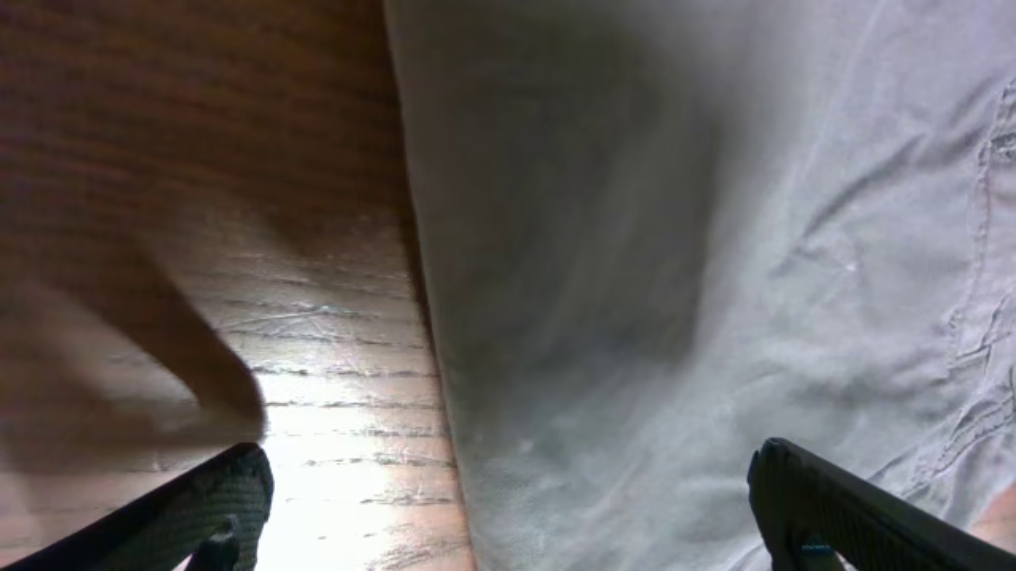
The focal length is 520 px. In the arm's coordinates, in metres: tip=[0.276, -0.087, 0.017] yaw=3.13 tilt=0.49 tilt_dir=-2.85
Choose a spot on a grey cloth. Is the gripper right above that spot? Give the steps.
Grey cloth: at (715, 172)
Where the gripper would land: (450, 396)
Error right in the picture ~ 0.060 m
Error up in the picture ~ 0.051 m
Picture right, in the arm's axes = (cos(yaw), sin(yaw)) = (cos(3.13), sin(3.13)) = (-1.000, 0.012)
Picture up, in the arm's axes = (-sin(yaw), cos(yaw)) = (-0.012, -1.000)
Move = error right * picture right + error up * picture up = 0.060 * (-1.000, 0.012) + 0.051 * (-0.012, -1.000) = (-0.061, -0.050) m
Goal = tip + move = (0.276, -0.087) + (-0.061, -0.050) = (0.215, -0.137) m
Distance to move = sqrt((-0.061)**2 + (-0.050)**2) = 0.079 m
Lined up (within 0.02 m)? 0.079 >= 0.02, so no
